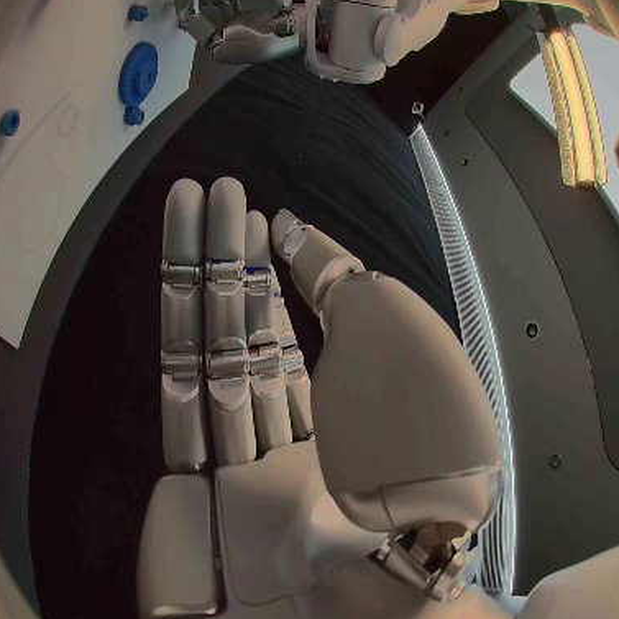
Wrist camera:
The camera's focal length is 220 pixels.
Depth estimate for the point at x=337, y=92, please. Report lengths in feet. 5.4 feet
I wonder if the point at x=270, y=81 is further away from the camera than the point at x=342, y=104. True or false? false
camera to the point at x=327, y=189 distance pls
Report lengths in feet. 3.6 feet
What's the camera depth reading for the point at x=197, y=87? Report lengths in feet. 1.1 feet
The point at x=352, y=94 — depth? Report lengths in feet. 6.0 feet
Estimate, in the real 3D scene, the distance from the point at x=342, y=104 to the point at x=327, y=189. Report lengths in feet. 3.5 feet
Where along the depth axis is the point at x=496, y=178, counting from the camera? Report lengths in feet. 4.2 feet
